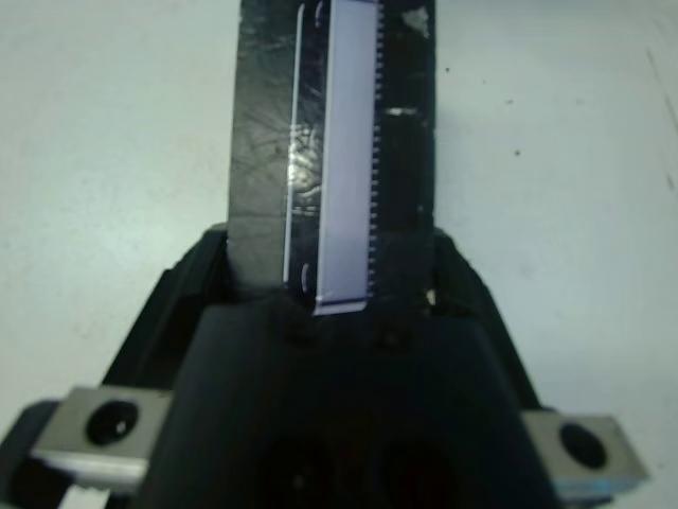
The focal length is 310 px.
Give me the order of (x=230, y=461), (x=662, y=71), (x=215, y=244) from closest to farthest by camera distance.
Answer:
(x=230, y=461) → (x=215, y=244) → (x=662, y=71)

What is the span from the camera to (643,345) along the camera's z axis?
0.125 metres

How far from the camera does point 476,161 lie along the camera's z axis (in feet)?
0.454

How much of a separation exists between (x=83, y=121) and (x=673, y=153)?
10.74 inches

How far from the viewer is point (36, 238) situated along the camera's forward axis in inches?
4.76

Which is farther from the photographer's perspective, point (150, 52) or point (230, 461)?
point (150, 52)

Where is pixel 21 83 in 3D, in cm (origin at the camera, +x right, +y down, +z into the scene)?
(-13.5, -7.8, 13.4)

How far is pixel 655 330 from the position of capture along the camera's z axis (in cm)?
12.6

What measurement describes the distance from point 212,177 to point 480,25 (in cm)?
15.2

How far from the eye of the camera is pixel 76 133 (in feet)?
0.432

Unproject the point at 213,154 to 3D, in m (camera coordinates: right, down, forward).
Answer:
(-0.048, -0.045, 0.137)

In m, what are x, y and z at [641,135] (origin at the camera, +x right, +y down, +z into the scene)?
(0.153, -0.058, 0.145)

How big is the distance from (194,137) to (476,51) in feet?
0.460

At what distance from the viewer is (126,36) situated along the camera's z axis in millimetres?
143

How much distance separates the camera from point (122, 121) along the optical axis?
13.5cm

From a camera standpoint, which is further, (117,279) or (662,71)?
(662,71)

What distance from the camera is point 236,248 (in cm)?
9.1

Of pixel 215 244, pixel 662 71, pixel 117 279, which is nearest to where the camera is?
pixel 215 244

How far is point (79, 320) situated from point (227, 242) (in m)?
0.071

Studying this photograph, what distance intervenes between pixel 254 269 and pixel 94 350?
0.075 m

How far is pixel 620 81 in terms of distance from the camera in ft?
0.494

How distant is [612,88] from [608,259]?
8.9 centimetres
